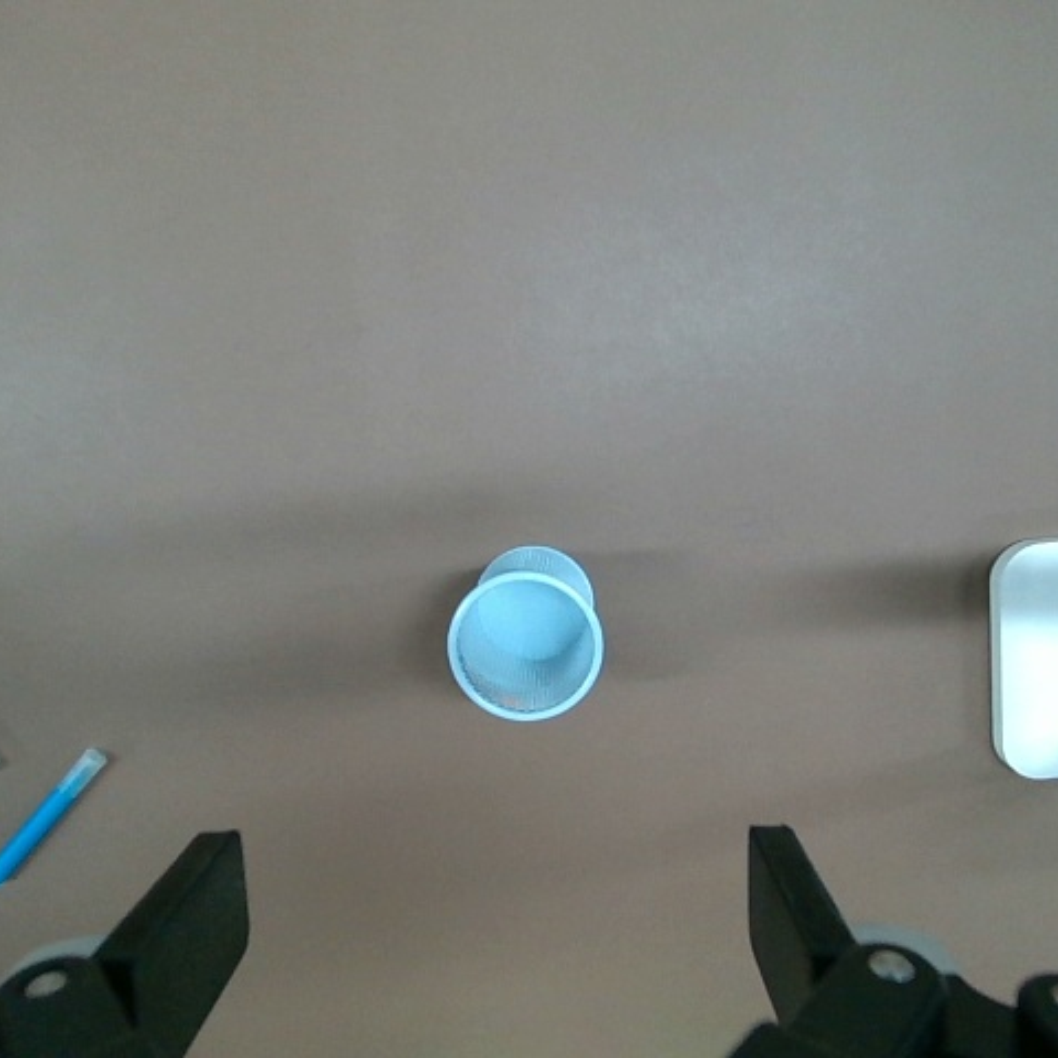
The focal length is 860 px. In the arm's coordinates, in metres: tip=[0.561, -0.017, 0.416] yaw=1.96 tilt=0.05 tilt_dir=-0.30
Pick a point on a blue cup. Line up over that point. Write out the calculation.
Blue cup: at (525, 640)
Where the gripper would land: (550, 527)
Error right in the picture ~ -0.017 m
Error up in the picture ~ -0.075 m
Picture right, in the arm's axes = (cos(yaw), sin(yaw)) = (cos(1.96), sin(1.96)) = (-0.379, 0.925)
Picture up, in the arm's axes = (-sin(yaw), cos(yaw)) = (-0.925, -0.379)
Move = error right * picture right + error up * picture up = -0.017 * (-0.379, 0.925) + (-0.075) * (-0.925, -0.379) = (0.076, 0.013) m
Goal = tip + move = (0.561, -0.017) + (0.076, 0.013) = (0.637, -0.004) m
Distance to move = sqrt(0.076**2 + 0.013**2) = 0.077 m
Already lined up (within 0.02 m)? 0.077 >= 0.02, so no
